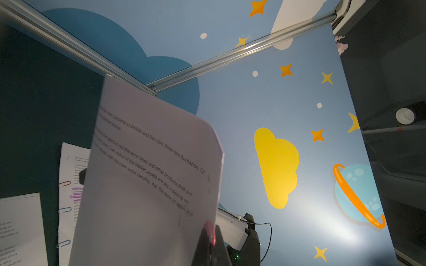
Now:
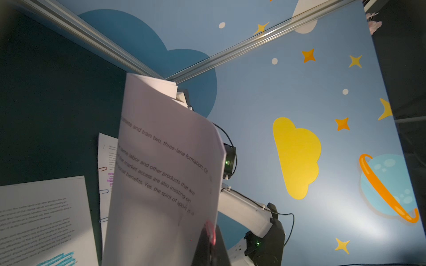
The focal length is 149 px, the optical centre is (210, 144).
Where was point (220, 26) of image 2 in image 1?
[202, 37]
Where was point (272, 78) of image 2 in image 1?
[253, 89]
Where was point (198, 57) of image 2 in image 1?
[180, 65]
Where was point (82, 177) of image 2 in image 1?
[37, 194]
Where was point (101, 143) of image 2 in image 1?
[65, 154]
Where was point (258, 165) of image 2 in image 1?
[240, 174]
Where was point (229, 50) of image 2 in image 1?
[212, 60]
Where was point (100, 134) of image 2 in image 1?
[64, 144]
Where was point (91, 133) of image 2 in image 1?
[52, 143]
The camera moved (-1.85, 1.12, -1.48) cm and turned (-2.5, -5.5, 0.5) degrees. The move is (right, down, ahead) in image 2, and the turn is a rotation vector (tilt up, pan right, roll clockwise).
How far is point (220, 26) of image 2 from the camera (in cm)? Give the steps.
In image 1: (202, 37)
Lens distortion: small, but non-square pixels can throw off triangulation
Depth by eye ≈ 54.2 cm
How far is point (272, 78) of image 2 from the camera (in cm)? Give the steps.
In image 1: (253, 89)
Lens distortion: small
Corrected for the turn = (253, 89) rotated by (2.5, 5.5, -0.5) degrees = (269, 79)
Shift in x = 269 − 272 = -3 px, too small to triangulate
Depth by eye ≈ 65.9 cm
